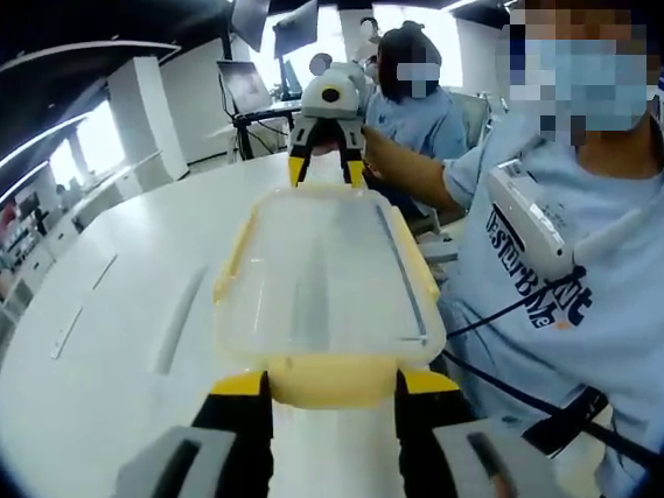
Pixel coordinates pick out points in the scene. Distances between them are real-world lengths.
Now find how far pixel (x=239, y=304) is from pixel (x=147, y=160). 3.754 m.
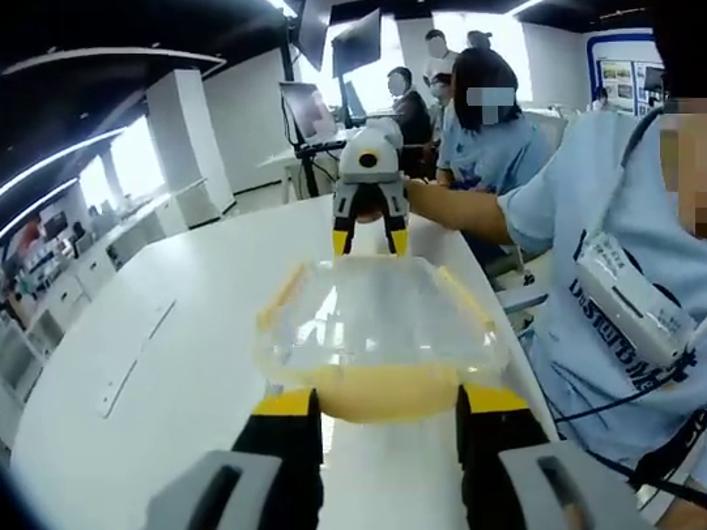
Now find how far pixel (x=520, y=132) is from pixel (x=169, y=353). 0.982 m.
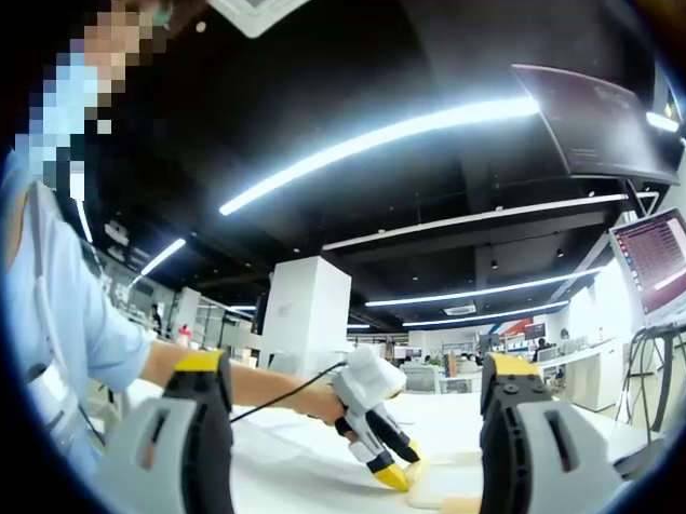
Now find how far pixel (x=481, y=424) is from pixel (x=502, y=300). 6.008 m.
